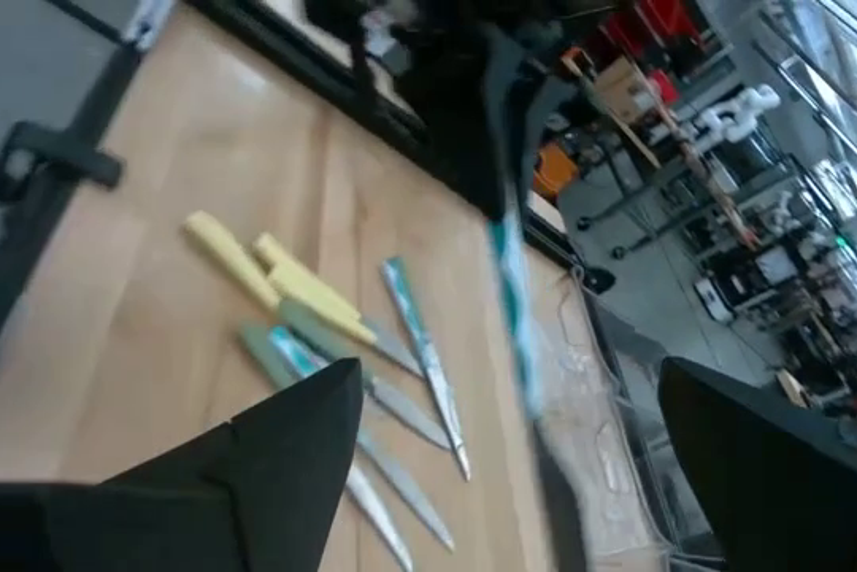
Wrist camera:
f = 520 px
Trimming the image upward from its lower edge, which of the handle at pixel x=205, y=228 or the thin blade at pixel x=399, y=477 is the first to be trimmed off?
Answer: the thin blade
In a mirrored copy of this image, which would be further right, the thin blade or the handle?
Answer: the handle
Reading the picture like a line of English text, which of the handle or the thin blade would you reach first?
Answer: the handle
If the robot must leave behind whichever item appears nearer the top of the photo, which of the thin blade or the handle does it take?
Answer: the thin blade
